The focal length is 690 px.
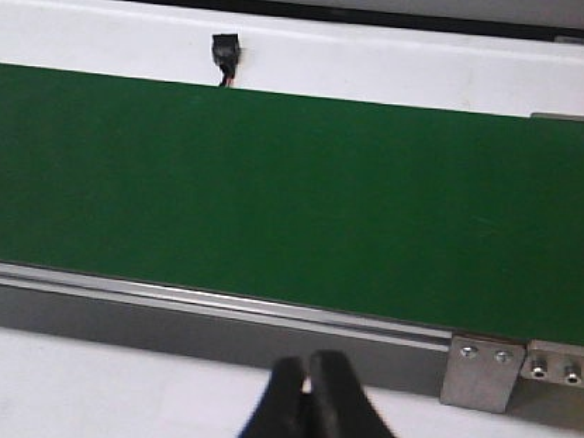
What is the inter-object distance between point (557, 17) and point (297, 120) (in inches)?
10.15

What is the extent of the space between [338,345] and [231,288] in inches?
2.50

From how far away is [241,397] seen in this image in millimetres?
376

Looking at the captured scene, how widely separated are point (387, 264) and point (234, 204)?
0.089m

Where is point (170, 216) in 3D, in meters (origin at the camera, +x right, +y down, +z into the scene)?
(-0.064, -0.001, 0.369)

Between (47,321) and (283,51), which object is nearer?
(47,321)

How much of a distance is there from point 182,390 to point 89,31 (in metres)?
0.349

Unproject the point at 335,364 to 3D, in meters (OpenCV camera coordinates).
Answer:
(0.007, 0.023, 0.108)

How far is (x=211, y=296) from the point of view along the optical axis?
33.7cm

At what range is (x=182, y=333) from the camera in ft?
1.250

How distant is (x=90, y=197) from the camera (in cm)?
38.1

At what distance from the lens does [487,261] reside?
338mm

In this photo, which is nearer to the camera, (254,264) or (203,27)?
(254,264)

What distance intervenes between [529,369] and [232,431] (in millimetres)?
154

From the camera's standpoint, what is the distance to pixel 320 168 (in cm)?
38.4

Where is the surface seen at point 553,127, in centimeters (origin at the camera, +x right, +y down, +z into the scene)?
(14.8, -5.2, 39.1)

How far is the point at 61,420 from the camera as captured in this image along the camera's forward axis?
37.5 cm

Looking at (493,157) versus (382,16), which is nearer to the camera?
(493,157)

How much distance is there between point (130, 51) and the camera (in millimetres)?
574

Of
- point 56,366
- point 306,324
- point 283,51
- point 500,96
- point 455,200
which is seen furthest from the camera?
point 283,51

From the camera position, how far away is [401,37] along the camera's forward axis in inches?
22.15

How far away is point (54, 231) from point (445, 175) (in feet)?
0.690

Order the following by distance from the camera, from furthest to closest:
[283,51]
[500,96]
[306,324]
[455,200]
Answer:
[283,51] → [500,96] → [455,200] → [306,324]
